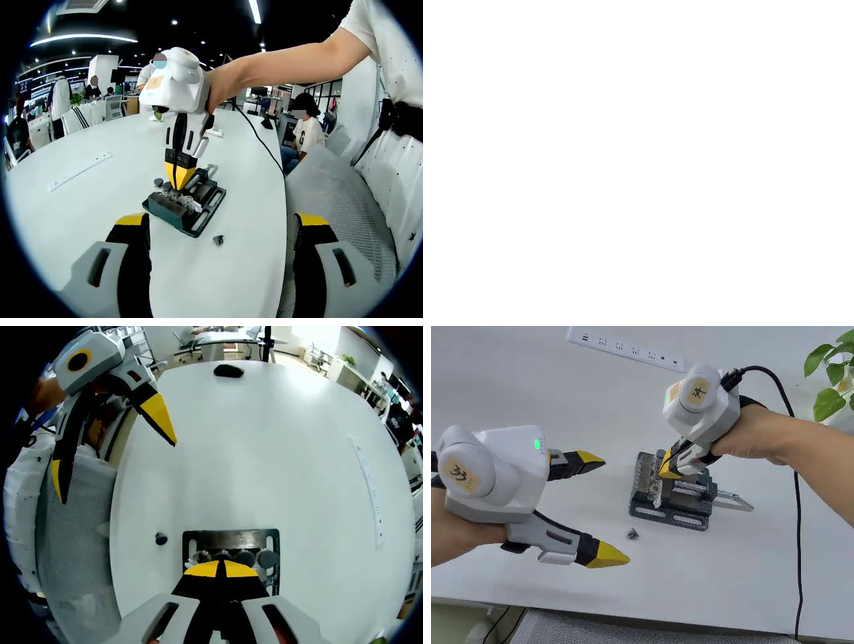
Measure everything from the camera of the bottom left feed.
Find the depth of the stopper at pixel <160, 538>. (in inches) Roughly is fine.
7 inches
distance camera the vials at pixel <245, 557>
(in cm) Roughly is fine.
12 centimeters
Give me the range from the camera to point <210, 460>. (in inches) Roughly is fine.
9 inches
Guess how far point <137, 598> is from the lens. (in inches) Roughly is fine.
7 inches
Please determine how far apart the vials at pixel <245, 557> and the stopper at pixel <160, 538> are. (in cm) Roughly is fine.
13 centimeters
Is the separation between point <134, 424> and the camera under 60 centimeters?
yes
